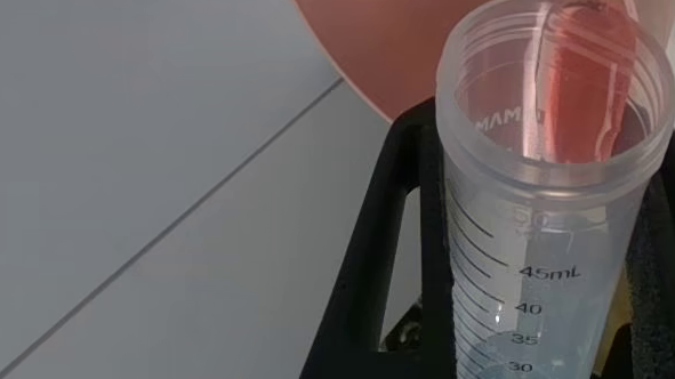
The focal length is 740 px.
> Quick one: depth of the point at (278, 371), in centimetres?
59.8 centimetres
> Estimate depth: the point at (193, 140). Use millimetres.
397 millimetres
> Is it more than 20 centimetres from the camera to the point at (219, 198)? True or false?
true
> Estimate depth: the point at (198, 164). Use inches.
16.1 inches
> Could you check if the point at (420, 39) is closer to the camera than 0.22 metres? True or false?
false
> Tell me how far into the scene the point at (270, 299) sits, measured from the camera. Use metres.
0.532 metres
